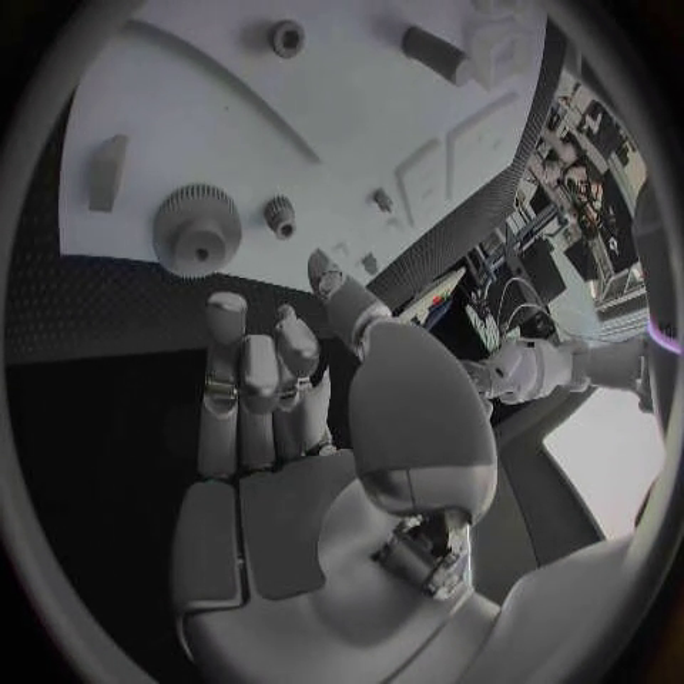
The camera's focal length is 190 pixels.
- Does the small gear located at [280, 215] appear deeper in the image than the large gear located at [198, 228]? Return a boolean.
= true
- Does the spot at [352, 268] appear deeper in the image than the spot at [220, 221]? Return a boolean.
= true
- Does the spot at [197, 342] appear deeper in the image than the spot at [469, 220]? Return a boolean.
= false
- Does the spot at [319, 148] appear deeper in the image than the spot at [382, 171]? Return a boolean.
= false
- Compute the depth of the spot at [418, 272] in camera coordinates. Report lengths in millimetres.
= 460
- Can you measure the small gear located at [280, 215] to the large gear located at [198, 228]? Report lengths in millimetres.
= 54
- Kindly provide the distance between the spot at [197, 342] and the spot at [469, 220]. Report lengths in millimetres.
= 527
